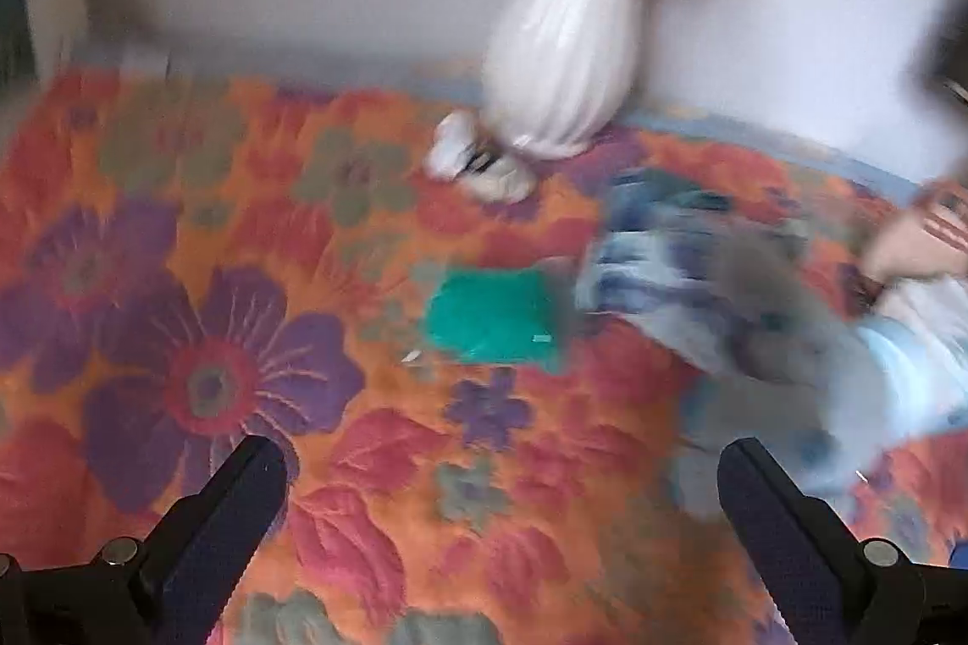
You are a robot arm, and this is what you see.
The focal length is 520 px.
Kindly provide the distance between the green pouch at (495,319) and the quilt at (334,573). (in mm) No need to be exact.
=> 108 mm
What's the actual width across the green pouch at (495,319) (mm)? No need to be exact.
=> 38 mm
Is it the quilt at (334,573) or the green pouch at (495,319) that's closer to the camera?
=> the quilt
